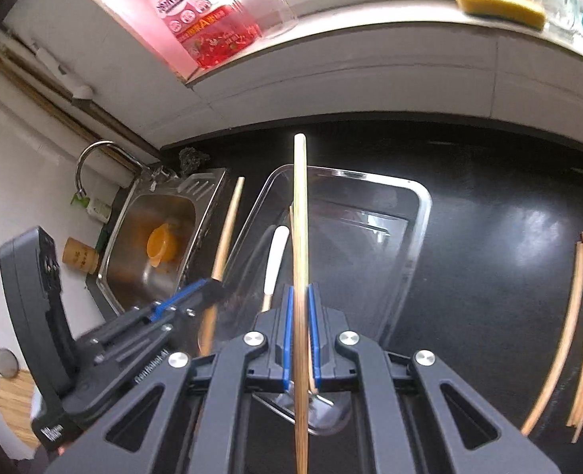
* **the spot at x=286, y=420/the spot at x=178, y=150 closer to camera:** the spot at x=286, y=420
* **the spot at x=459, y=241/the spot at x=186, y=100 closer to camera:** the spot at x=459, y=241
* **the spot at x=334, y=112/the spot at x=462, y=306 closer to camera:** the spot at x=462, y=306
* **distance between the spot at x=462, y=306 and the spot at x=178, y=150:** 708 mm
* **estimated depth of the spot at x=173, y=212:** 608 mm
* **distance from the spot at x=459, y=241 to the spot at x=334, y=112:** 245 mm
